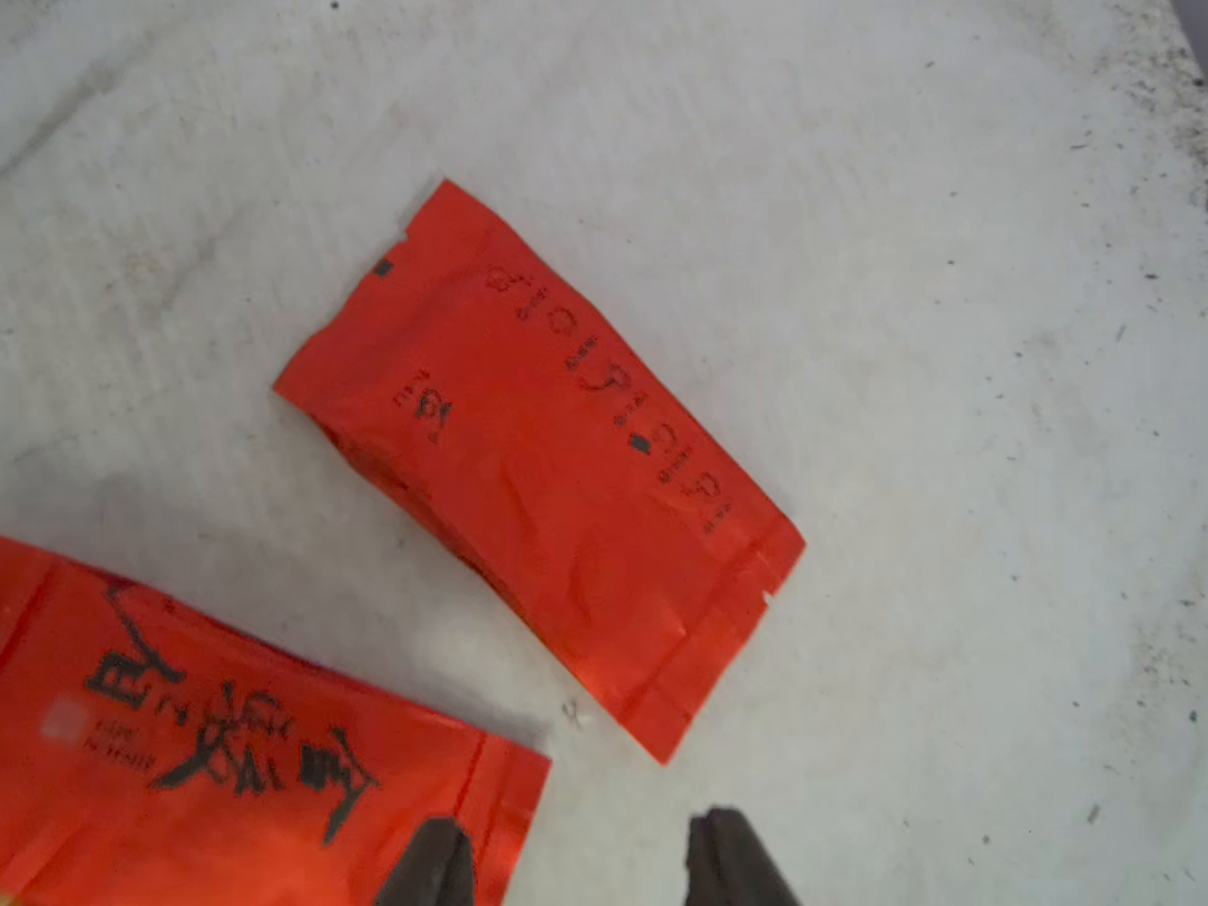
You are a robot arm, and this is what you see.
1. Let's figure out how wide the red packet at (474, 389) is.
around 5.1 cm
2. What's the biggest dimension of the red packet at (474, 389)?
around 10.4 cm
